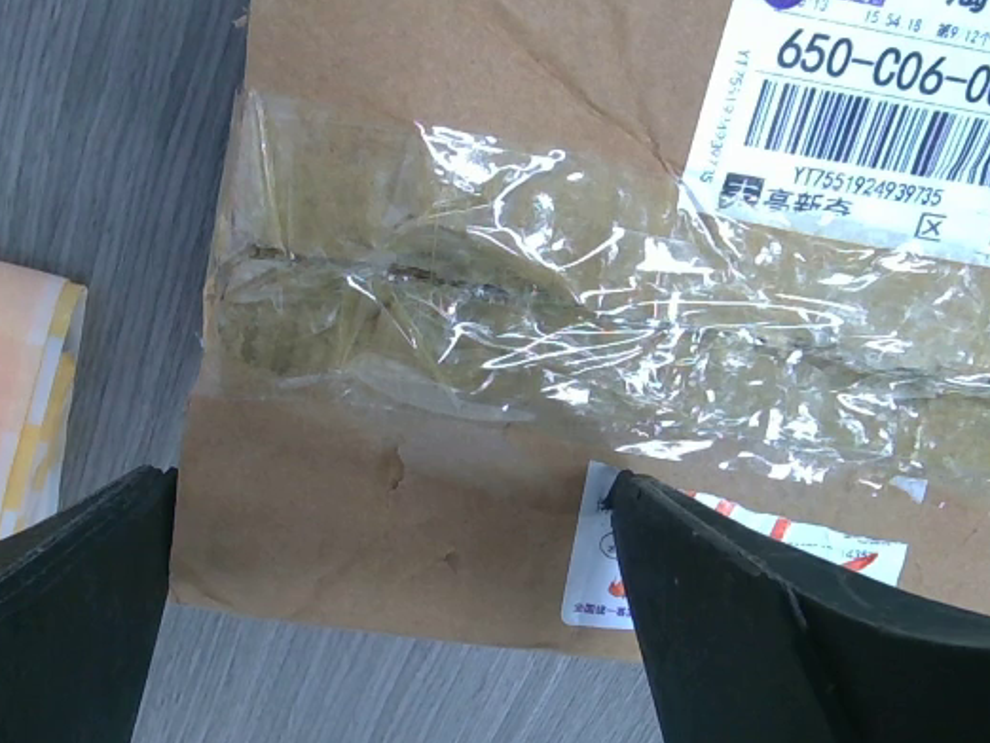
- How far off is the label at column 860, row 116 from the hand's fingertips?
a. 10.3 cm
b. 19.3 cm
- a. 10.3 cm
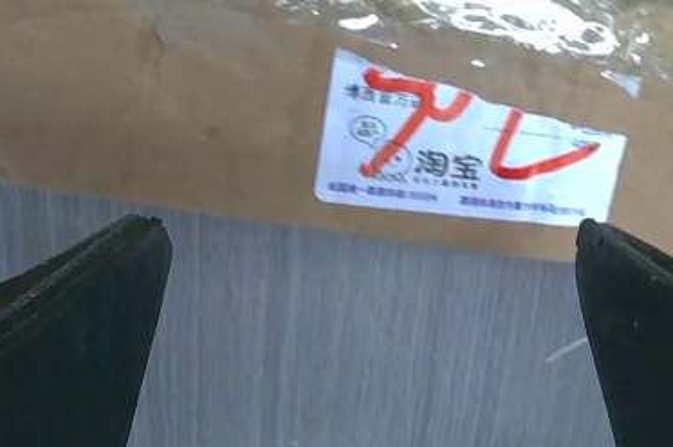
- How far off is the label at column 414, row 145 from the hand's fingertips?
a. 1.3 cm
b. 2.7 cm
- b. 2.7 cm
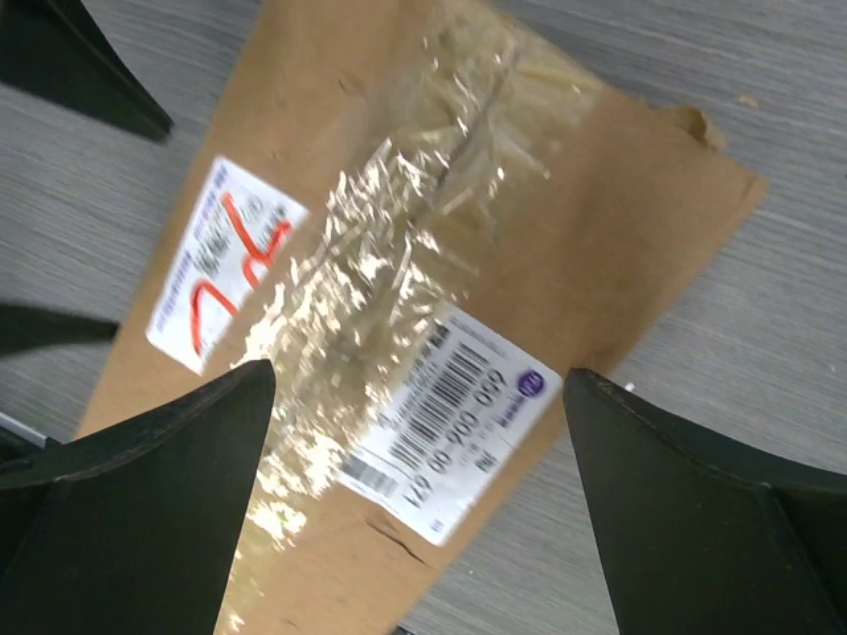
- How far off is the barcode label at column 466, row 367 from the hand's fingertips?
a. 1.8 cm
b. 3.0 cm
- a. 1.8 cm
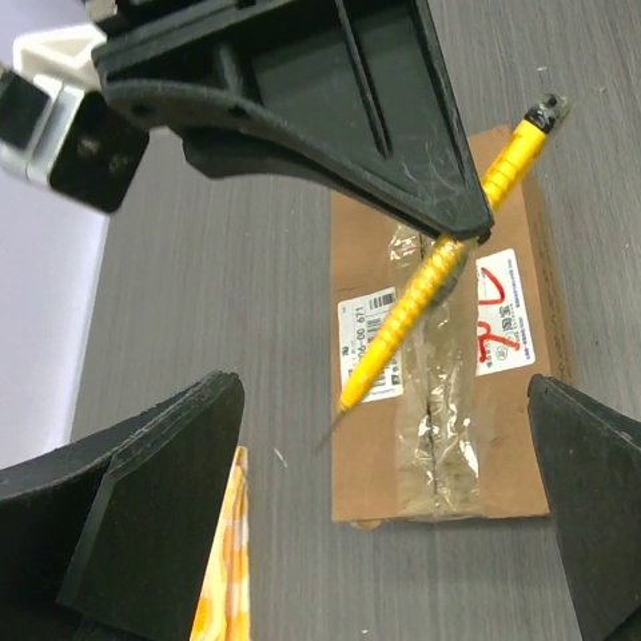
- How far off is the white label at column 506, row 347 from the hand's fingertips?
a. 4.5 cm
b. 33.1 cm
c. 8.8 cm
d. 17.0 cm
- d. 17.0 cm
